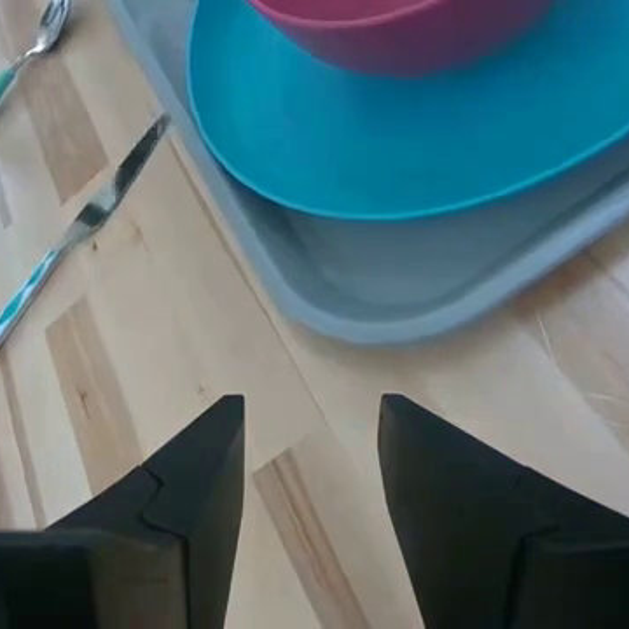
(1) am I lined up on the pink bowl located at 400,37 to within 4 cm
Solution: no
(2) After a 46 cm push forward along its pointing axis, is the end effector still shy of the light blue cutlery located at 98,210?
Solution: no
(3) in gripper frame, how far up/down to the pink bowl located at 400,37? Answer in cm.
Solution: up: 7.8 cm
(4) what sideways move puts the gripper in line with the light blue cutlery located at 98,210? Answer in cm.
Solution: left: 11.2 cm
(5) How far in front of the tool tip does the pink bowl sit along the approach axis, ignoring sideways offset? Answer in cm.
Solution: 12.7 cm
